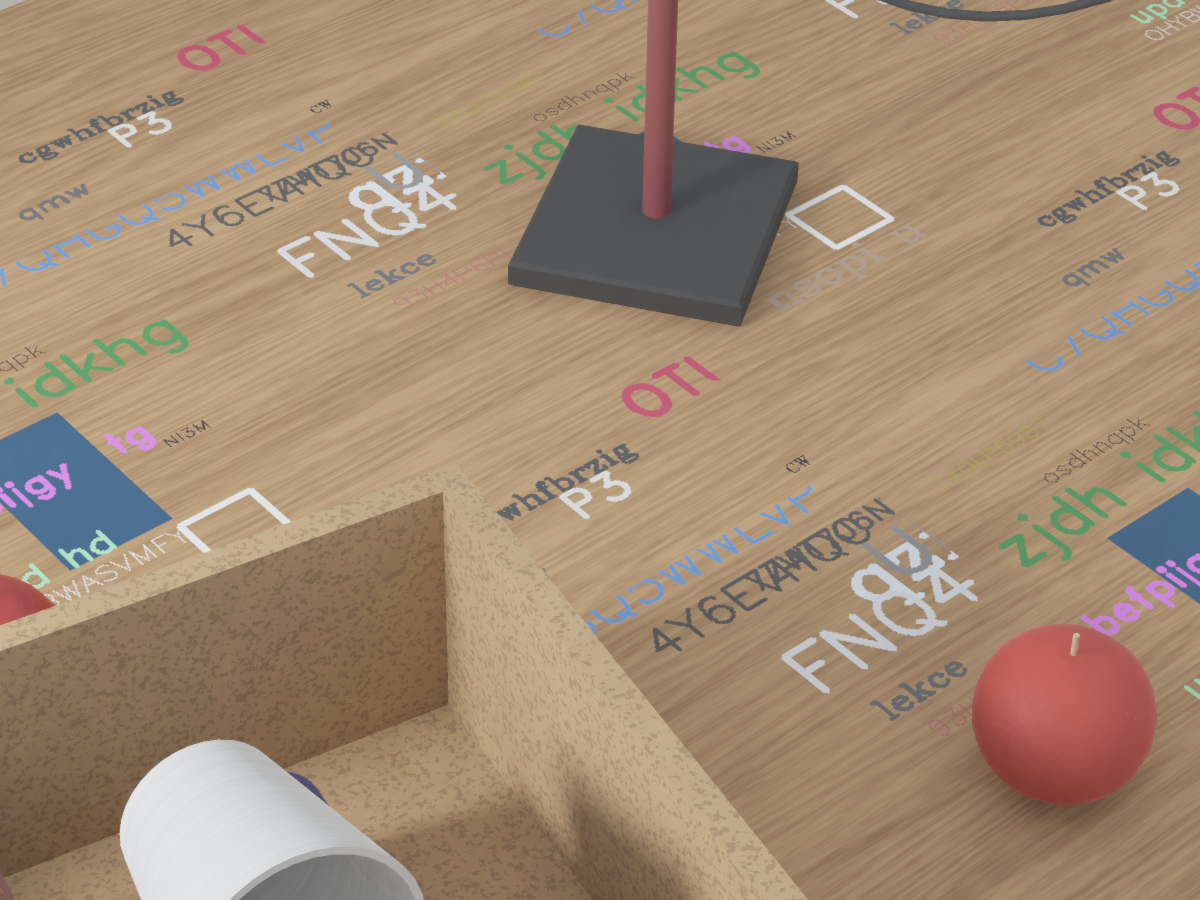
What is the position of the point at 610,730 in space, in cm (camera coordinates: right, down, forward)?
(0.4, 10.1, 111.5)

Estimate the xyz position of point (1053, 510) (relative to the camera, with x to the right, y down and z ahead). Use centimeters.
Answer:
(20.1, 2.7, 136.8)

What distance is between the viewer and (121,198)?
1.535m

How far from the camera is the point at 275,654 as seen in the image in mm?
1198

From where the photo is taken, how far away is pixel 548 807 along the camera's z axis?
120.0cm

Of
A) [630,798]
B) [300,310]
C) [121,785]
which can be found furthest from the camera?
[300,310]

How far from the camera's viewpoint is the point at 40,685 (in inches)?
45.00

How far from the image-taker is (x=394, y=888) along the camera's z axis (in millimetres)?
1054

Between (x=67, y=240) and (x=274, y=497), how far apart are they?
22.0 centimetres

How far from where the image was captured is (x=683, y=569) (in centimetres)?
133.6

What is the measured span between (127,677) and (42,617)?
0.150 ft

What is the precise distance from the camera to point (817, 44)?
1.648 meters

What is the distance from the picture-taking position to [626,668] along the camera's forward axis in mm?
1290

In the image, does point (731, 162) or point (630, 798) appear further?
point (731, 162)

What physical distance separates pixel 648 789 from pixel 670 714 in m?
0.171

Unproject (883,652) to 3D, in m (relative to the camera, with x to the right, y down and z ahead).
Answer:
(0.119, 0.085, 1.299)

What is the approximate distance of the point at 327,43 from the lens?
5.387 feet

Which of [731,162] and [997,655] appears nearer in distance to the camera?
[997,655]

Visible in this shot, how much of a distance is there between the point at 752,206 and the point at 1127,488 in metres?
0.249

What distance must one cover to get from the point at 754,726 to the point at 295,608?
20.3cm

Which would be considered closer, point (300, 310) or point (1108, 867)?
point (1108, 867)

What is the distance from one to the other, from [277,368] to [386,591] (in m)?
0.255

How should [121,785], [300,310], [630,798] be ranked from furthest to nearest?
[300,310]
[121,785]
[630,798]
